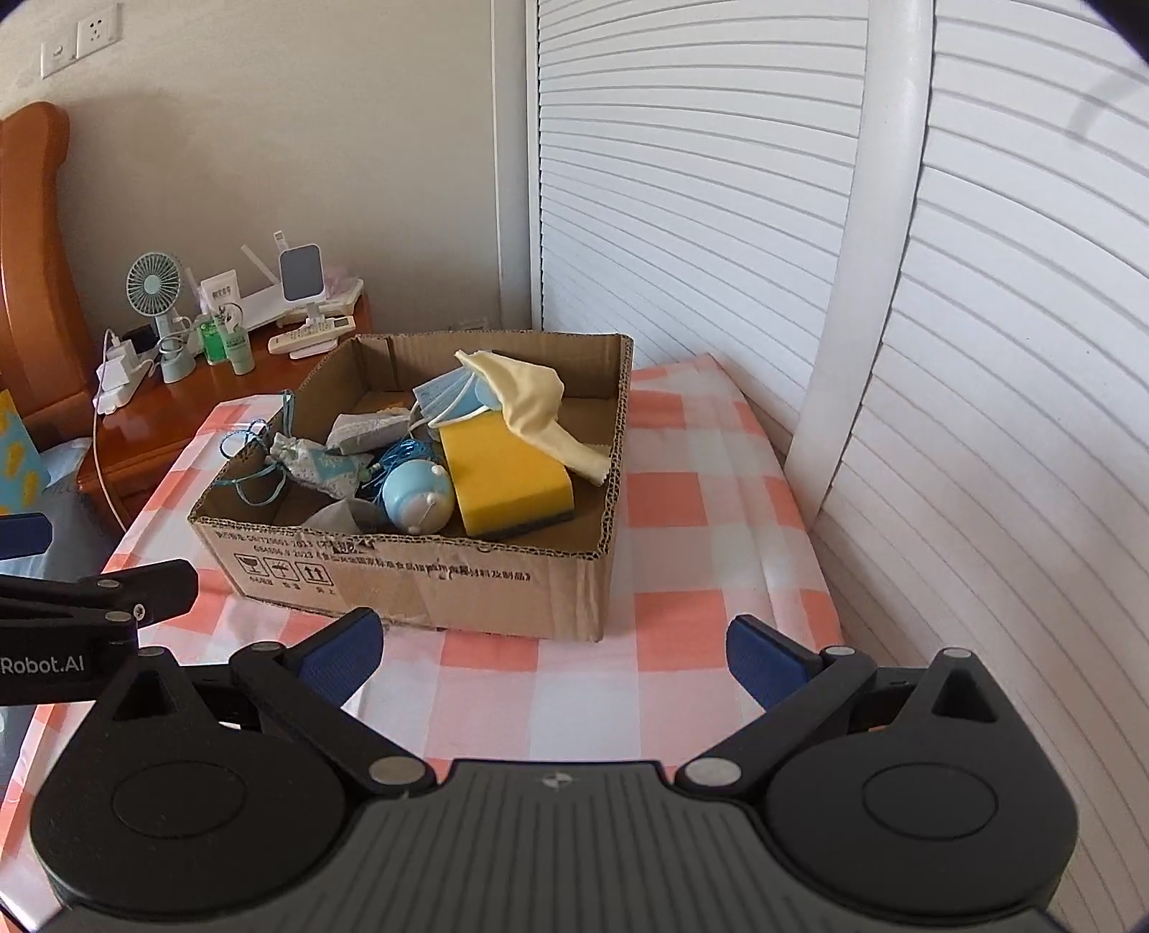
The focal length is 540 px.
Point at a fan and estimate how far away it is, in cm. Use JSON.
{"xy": [153, 276], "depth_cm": 59.5}
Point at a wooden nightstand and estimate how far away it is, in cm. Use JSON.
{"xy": [141, 438], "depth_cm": 57.3}
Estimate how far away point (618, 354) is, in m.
0.440
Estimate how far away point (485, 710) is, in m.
0.271
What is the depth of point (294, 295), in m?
0.679
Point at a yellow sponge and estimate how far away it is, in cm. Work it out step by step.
Pixel: (508, 487)
Edge pixels: (454, 484), (554, 458)
Apparent size = sqrt((554 - 454)**2 + (484 - 458)**2) = 103 px
Physical size ~ 6.5 cm
Depth = focal length * physical size / apparent size = 540 * 6.5 / 103 = 34.1 cm
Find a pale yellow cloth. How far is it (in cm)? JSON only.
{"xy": [528, 390], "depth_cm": 34.3}
